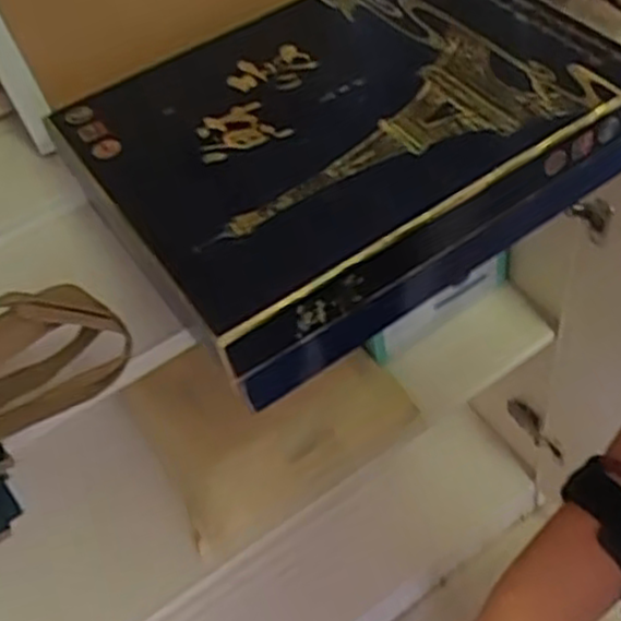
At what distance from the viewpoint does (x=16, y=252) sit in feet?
2.180

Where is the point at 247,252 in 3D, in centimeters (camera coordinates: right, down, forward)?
(-3.9, -3.7, 52.0)

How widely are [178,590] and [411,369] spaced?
0.339m

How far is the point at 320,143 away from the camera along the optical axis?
605 millimetres

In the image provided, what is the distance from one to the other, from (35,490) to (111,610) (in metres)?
0.151

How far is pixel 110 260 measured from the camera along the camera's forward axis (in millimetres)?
686

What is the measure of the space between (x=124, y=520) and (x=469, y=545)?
27.60 inches

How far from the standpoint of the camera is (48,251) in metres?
0.672

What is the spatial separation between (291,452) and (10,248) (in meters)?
0.388

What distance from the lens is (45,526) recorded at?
822 mm

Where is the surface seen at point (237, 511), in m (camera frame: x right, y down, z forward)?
(-0.077, 0.213, 0.903)

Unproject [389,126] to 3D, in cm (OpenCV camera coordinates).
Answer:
(5.4, -12.7, 55.7)

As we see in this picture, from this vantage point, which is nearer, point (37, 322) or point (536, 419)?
point (37, 322)

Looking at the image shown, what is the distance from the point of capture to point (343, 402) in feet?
3.029

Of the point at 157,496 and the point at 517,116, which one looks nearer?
the point at 517,116

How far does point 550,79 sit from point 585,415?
0.580 m

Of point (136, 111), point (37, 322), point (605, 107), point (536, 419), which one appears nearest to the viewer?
point (37, 322)

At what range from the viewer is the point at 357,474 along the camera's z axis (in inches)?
37.15

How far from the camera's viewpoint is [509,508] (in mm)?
1364

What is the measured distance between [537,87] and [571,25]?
0.074m

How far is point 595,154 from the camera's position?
0.567 meters

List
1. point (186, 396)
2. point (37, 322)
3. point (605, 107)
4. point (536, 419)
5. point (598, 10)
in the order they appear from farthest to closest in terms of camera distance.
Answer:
point (536, 419) > point (186, 396) > point (598, 10) > point (605, 107) > point (37, 322)

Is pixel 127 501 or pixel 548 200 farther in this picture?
pixel 127 501
